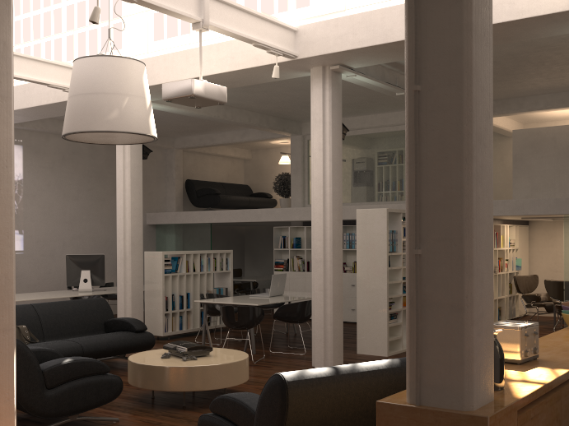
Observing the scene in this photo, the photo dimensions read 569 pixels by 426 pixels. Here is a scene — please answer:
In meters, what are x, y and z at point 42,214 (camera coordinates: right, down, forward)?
(-6.36, 0.03, 19.09)

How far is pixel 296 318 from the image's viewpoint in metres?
13.6

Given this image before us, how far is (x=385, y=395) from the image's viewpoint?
589 centimetres

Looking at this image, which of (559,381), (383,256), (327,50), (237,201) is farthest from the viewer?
(237,201)

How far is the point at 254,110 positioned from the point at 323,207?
6.65m

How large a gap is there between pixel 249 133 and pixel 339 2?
8.95 metres

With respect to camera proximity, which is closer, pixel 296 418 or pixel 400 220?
pixel 296 418

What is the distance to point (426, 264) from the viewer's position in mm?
4222

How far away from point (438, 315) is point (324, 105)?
27.3ft

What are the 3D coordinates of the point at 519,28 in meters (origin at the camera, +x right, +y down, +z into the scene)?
(3.19, -2.51, 10.09)

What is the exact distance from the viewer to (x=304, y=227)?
19786 mm

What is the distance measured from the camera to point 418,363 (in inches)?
165

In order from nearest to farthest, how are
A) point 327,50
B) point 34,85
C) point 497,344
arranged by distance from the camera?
point 497,344, point 327,50, point 34,85

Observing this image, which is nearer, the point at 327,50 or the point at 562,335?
the point at 562,335

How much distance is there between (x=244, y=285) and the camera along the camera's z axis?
24123 millimetres

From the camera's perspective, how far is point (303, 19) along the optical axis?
11.6 meters

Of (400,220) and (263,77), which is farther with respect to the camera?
(400,220)

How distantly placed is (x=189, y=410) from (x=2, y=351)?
2811mm

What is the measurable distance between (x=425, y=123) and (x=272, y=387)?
238cm

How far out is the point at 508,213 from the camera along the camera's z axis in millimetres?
15857

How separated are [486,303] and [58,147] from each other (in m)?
17.1

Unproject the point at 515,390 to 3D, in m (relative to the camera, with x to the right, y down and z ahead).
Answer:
(1.47, 1.13, 4.63)

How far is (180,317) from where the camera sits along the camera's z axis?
15880 mm
